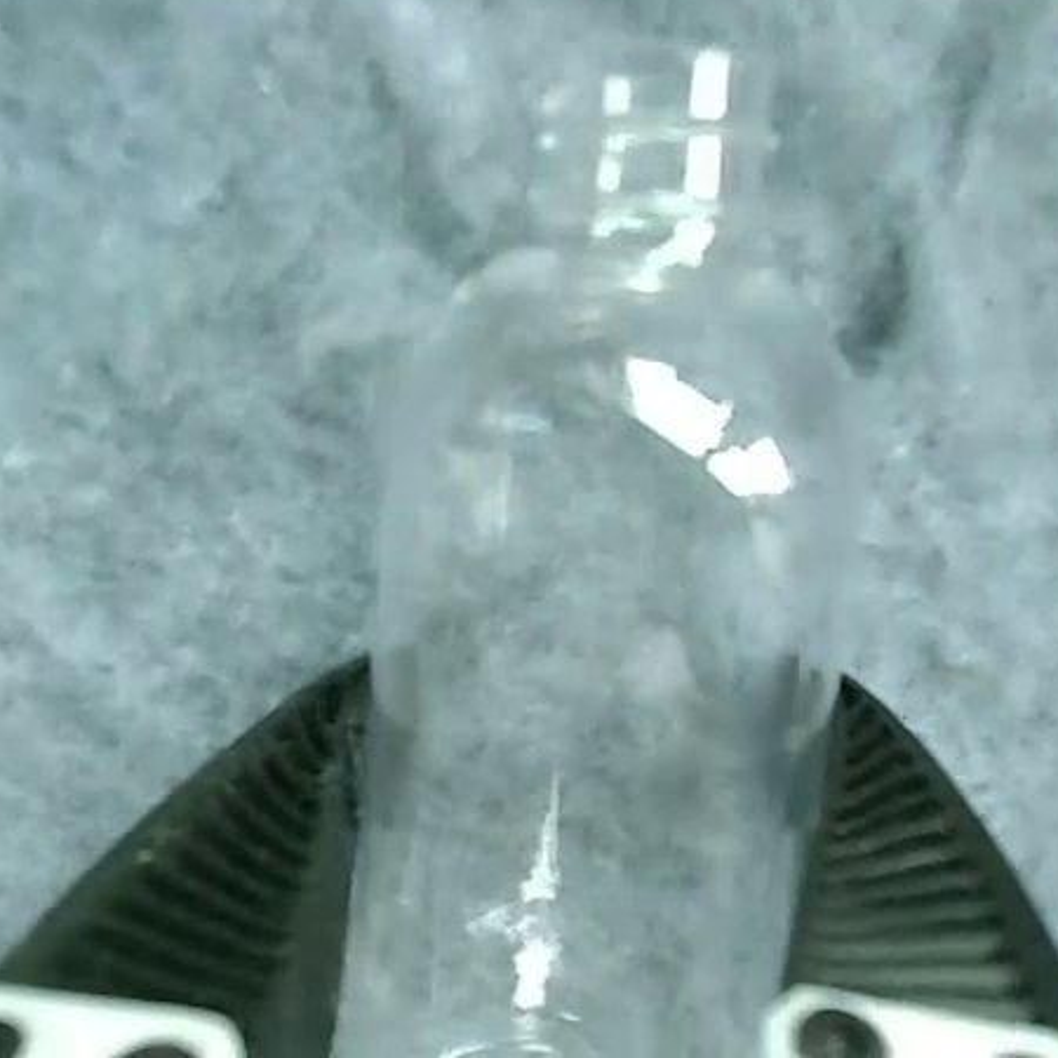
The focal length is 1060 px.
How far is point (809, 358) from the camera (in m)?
0.11
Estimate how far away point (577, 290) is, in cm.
10.1
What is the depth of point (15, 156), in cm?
10.0
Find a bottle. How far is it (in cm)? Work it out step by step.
Position in the image: (617, 516)
Edges: (380, 541), (837, 577)
Apparent size = √((837 - 380)² + (577 - 541)²) = 458 px
Real size ≈ 4.8 cm
Depth = focal length · real size / apparent size = 1060 · 4.8 / 458 = 11.1 cm
